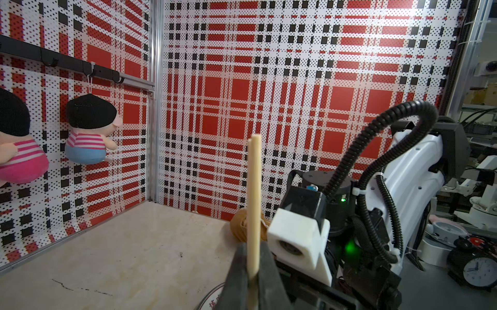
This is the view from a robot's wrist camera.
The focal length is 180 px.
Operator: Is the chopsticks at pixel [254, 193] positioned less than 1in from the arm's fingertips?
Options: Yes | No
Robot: No
